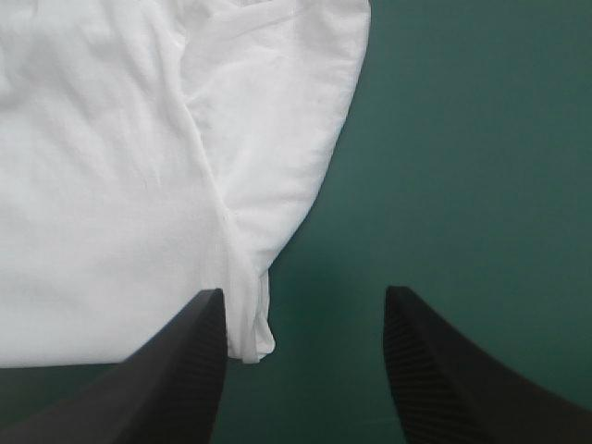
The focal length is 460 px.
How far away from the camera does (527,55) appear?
0.319 metres

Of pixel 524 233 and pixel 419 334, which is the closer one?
pixel 419 334

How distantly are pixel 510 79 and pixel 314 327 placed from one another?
8.48 inches

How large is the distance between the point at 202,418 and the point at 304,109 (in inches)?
9.43

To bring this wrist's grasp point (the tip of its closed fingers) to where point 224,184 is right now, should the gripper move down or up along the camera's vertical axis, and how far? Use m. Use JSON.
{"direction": "up", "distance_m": 0.043}

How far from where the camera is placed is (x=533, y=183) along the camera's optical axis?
1.011 ft

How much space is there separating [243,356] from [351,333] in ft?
0.233

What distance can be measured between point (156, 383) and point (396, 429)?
257 mm

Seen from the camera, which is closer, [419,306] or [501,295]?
[419,306]

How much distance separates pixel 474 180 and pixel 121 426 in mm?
288

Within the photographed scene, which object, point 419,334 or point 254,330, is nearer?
point 419,334

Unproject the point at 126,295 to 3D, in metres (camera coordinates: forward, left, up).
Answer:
(0.299, 0.110, -0.062)

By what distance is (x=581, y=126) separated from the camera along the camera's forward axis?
1.026ft

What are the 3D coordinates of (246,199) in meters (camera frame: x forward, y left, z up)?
(0.307, 0.033, 0.001)

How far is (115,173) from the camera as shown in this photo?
304mm

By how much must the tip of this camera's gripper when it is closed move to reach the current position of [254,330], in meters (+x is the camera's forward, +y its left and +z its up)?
(0.174, 0.027, -0.052)

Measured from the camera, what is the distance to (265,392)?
0.963 ft

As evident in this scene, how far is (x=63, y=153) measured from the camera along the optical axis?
30.5 cm

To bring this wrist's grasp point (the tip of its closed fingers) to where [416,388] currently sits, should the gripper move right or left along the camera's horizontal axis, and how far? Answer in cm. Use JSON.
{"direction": "right", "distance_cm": 2.3}

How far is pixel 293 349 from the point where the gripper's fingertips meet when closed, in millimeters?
186

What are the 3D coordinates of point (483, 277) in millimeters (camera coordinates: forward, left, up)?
(301, -123, -51)

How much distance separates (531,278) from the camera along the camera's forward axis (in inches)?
11.83

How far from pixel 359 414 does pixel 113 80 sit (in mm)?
271

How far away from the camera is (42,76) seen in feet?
1.020

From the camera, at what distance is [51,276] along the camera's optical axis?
30.1 cm
